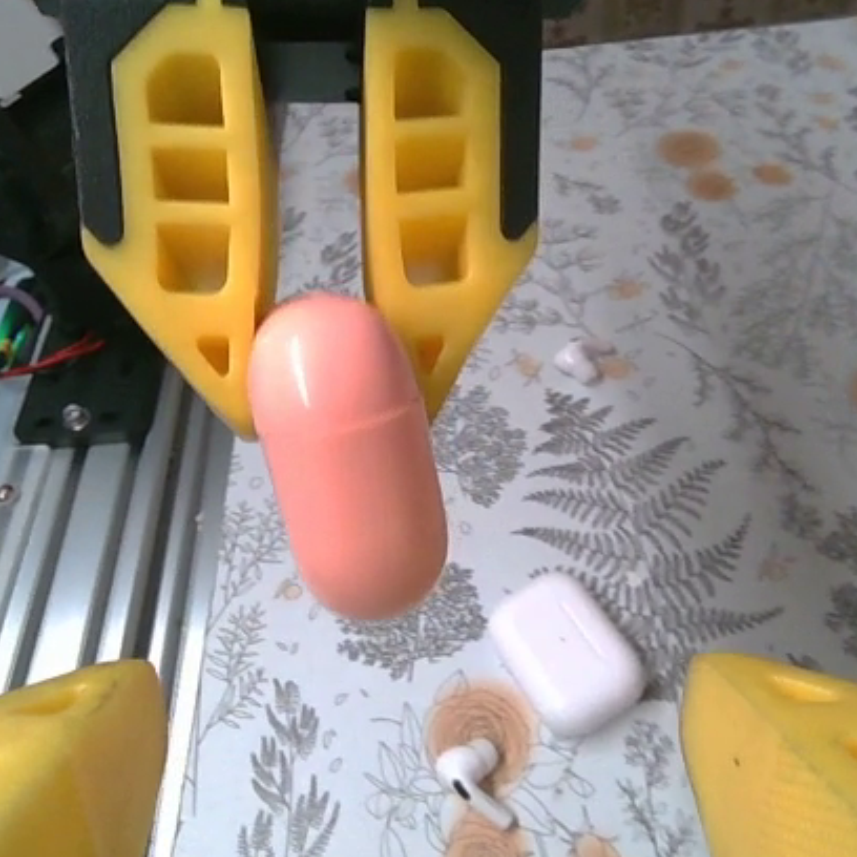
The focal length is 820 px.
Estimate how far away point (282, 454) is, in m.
0.10
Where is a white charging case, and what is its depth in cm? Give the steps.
Pixel: (568, 658)
Opposite edges: (522, 589), (611, 719)
Span in pixels = sqrt((611 - 522)^2 + (719 - 589)^2) = 158 px
Real span ≈ 5.7 cm
Depth = focal length * real span / span in pixels = 820 * 5.7 / 158 = 29.6 cm
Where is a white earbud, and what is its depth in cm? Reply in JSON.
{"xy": [461, 767], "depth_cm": 29.0}
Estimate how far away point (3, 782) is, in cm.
6.6
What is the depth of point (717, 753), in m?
0.08
